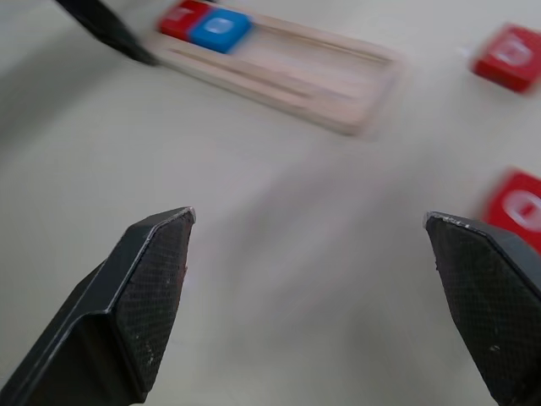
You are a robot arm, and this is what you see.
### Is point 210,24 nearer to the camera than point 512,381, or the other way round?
point 512,381

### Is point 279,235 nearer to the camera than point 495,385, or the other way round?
point 495,385

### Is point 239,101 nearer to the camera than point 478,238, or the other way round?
point 478,238

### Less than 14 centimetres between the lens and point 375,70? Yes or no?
no

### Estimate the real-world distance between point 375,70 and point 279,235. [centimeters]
10.7 centimetres

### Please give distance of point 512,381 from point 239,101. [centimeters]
16.7 centimetres

